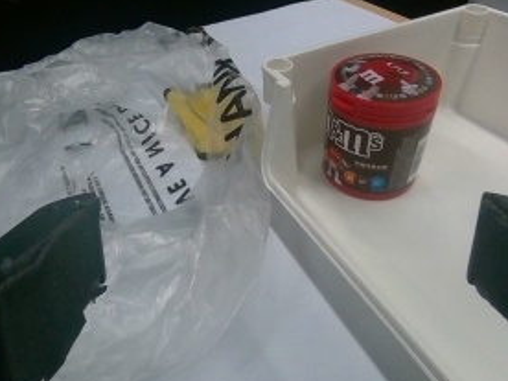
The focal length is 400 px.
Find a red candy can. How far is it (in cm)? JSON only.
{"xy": [380, 124], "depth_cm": 22.3}
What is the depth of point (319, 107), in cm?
28.2
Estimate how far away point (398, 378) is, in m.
0.182
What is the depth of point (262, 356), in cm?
19.2
